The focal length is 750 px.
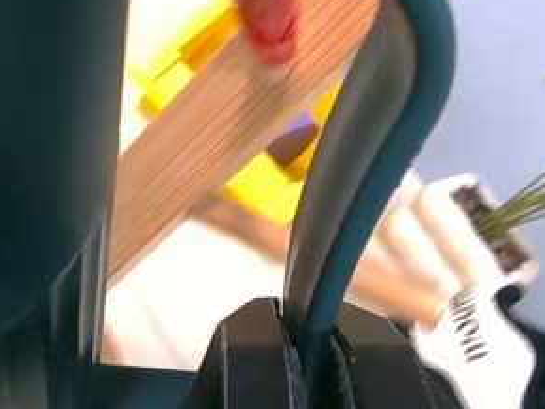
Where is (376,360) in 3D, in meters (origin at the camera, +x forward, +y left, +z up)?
(0.075, -0.010, -0.016)

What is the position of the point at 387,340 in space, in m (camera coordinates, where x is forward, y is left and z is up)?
(0.079, -0.012, -0.014)

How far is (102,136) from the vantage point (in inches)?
3.04

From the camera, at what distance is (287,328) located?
0.272ft

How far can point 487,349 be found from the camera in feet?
1.092

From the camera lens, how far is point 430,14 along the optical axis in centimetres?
6.5

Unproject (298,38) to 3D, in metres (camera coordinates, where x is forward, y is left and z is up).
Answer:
(0.163, -0.005, 0.035)

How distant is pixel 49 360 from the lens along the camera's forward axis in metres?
0.079

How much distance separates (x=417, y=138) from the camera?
2.75 inches

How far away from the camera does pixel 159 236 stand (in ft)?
0.649

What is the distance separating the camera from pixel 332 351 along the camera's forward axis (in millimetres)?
78

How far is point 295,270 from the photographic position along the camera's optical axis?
0.082 meters
